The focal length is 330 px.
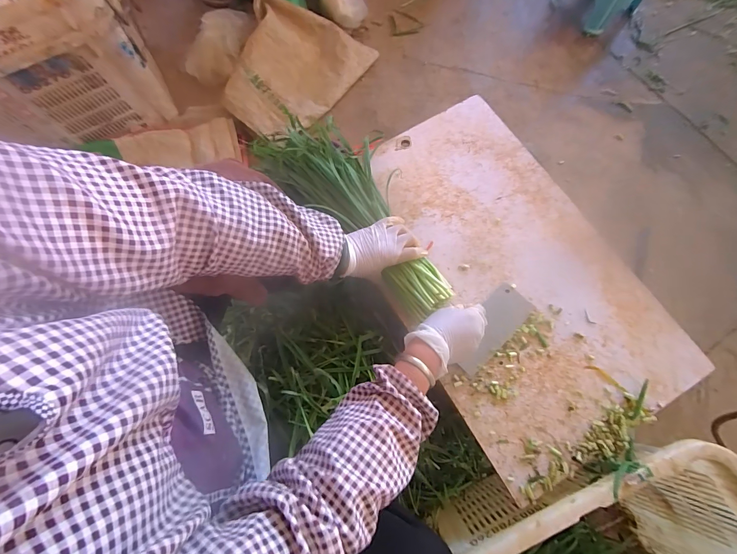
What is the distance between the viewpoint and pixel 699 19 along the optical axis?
4.078 feet

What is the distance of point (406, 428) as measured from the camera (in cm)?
37.3

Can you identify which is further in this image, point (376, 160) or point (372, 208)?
point (376, 160)

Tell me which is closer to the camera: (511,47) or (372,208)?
(372,208)

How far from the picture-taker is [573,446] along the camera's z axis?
52.5 cm

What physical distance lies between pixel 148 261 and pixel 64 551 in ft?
0.702

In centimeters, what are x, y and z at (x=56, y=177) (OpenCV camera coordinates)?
(-23.2, -7.4, 24.8)

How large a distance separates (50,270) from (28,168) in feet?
0.245

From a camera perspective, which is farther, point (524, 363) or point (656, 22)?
point (656, 22)

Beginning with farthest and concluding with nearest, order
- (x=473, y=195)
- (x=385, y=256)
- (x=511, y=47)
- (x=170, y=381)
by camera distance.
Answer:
(x=511, y=47)
(x=473, y=195)
(x=385, y=256)
(x=170, y=381)

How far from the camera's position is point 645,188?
1.030m

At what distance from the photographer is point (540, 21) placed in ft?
4.149

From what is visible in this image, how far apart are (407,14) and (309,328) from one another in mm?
1305

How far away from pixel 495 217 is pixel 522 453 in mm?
410

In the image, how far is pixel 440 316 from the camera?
1.530 feet

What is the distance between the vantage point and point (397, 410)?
1.266 ft

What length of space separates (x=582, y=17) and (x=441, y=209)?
3.951 feet

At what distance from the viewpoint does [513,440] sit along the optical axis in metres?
0.533

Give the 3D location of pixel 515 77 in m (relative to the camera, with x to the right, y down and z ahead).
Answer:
(0.517, -0.703, 1.175)

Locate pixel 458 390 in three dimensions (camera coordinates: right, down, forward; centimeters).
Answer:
(15.0, 19.0, 55.7)

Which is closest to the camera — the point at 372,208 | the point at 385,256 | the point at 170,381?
the point at 170,381

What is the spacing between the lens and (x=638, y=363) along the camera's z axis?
557 millimetres

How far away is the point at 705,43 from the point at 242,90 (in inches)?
64.14
